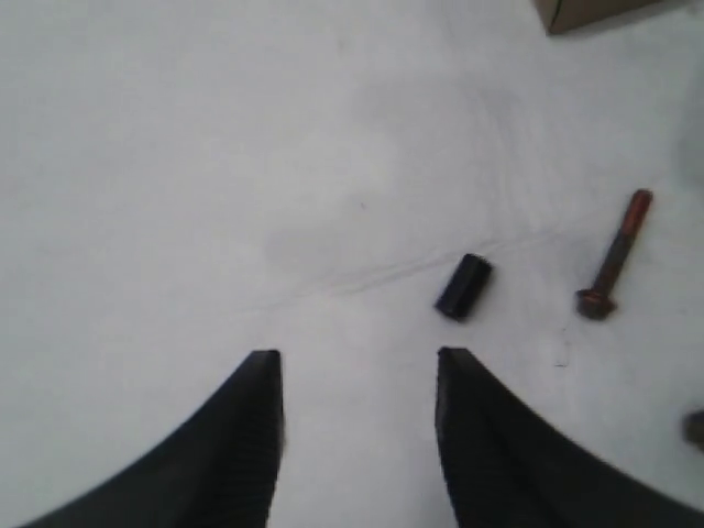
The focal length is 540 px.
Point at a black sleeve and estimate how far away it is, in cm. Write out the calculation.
Pixel: (462, 286)
Opposite edges: (446, 317), (482, 258)
Span in pixels = sqrt((482 - 446)^2 + (317 - 258)^2) = 69 px
Real span ≈ 3.7 cm
Depth = focal length * real span / span in pixels = 540 * 3.7 / 69 = 29.0 cm
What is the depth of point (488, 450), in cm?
8.2
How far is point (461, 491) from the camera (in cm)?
9.9
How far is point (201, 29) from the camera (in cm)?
37.6
